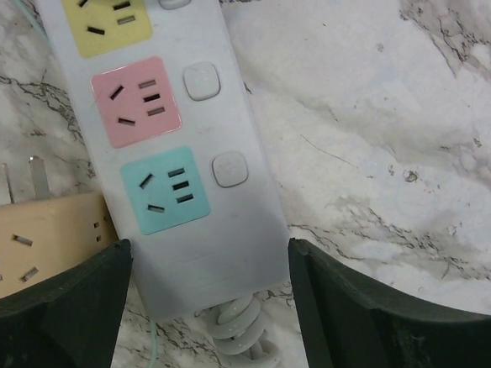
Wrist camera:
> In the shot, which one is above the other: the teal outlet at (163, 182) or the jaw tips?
the teal outlet at (163, 182)
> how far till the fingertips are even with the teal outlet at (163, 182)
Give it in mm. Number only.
25
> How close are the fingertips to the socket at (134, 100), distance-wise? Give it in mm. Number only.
75
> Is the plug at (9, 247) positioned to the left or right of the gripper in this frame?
left
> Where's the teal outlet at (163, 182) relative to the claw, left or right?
left
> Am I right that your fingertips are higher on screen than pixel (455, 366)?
yes
